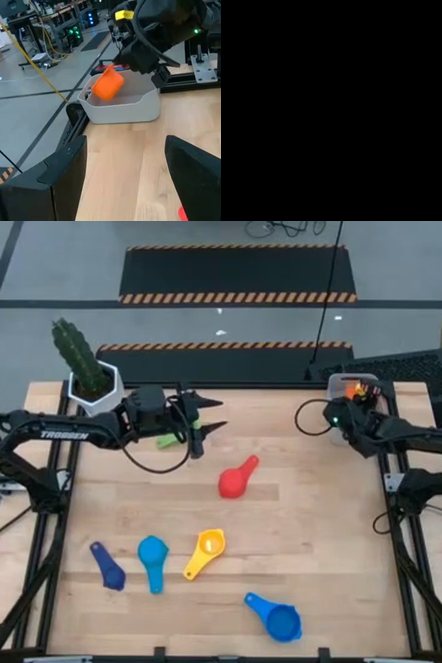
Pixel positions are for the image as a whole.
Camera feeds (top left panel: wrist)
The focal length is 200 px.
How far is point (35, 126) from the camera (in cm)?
224.8
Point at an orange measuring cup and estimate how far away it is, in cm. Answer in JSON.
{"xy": [107, 85], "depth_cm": 49.5}
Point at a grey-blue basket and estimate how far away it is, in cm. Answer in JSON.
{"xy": [125, 106], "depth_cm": 45.3}
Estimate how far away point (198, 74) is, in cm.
54.2
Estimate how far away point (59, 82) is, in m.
3.129
